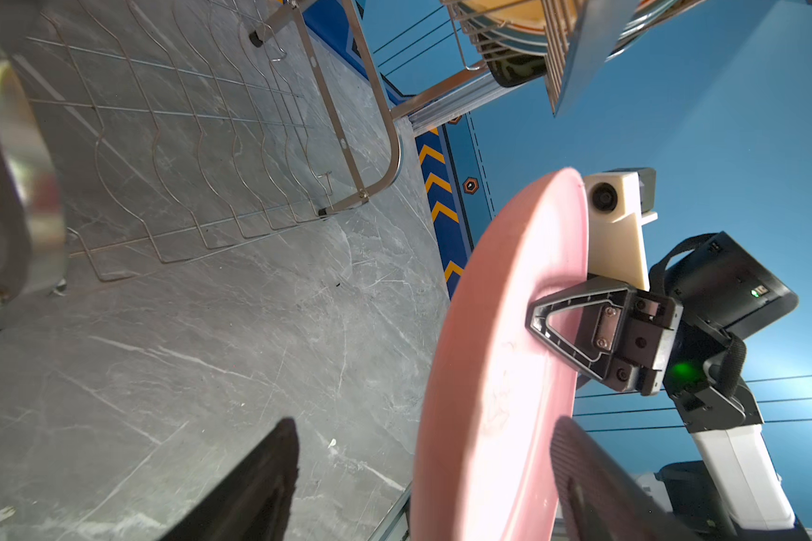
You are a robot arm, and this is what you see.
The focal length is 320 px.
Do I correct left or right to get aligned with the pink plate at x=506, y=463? right
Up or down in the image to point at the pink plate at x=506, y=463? down
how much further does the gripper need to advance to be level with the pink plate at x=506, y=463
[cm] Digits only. 5.3
